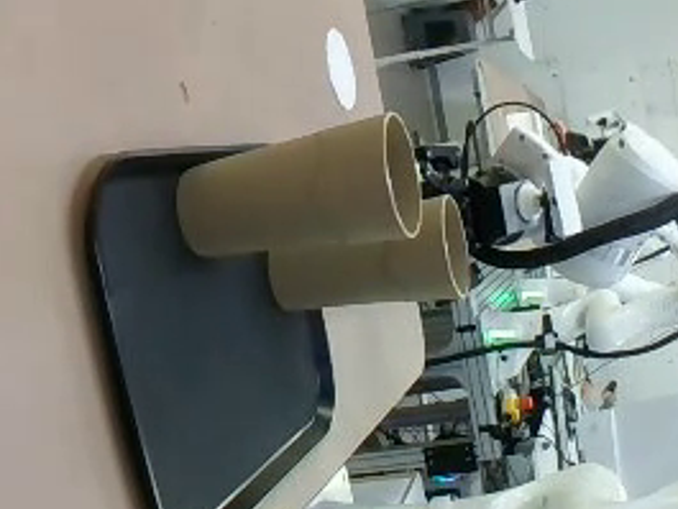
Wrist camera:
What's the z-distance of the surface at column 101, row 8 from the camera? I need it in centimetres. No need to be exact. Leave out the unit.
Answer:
59
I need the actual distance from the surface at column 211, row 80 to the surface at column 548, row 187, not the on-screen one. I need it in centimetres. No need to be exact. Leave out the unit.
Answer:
35
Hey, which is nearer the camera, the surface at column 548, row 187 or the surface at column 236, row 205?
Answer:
surface at column 236, row 205
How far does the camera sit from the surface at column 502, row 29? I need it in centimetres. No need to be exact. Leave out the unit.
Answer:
424
